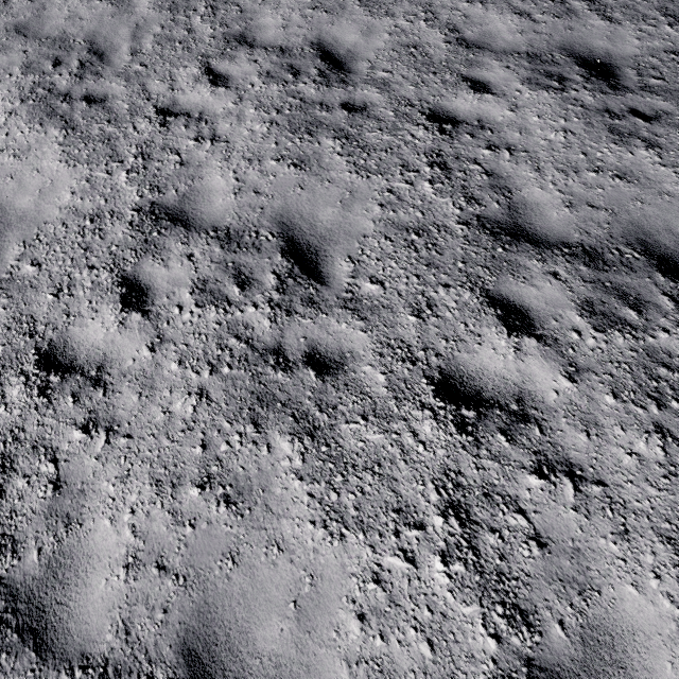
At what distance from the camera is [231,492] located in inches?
116

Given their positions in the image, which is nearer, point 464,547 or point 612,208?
point 464,547

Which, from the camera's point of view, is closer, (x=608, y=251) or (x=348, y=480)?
(x=348, y=480)

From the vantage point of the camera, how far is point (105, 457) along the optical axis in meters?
3.13

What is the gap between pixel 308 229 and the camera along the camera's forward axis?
13.6ft

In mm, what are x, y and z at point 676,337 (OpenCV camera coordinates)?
(3277, -15, 3303)

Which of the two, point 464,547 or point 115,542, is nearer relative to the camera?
point 464,547

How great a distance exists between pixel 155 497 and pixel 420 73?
269 inches

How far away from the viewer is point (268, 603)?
8.54ft

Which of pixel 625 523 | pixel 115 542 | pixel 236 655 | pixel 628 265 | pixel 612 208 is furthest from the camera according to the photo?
pixel 612 208

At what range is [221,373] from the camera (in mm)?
3412

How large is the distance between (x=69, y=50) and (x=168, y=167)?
152 inches

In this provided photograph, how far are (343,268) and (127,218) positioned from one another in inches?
115

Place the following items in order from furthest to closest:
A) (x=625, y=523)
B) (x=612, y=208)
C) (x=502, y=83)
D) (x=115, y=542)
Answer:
(x=502, y=83)
(x=612, y=208)
(x=115, y=542)
(x=625, y=523)

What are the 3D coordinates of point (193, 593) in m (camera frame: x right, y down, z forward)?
(-1.14, 1.99, 2.65)

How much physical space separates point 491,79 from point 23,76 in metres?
7.73

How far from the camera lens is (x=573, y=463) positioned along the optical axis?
2855 millimetres

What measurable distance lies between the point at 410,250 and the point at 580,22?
6069mm

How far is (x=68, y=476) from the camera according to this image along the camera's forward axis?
10.2 ft

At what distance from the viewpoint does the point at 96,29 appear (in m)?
6.28

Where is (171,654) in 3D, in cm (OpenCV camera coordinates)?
(-124, 232, 251)

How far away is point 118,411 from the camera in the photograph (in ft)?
10.9

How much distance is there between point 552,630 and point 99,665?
3314mm
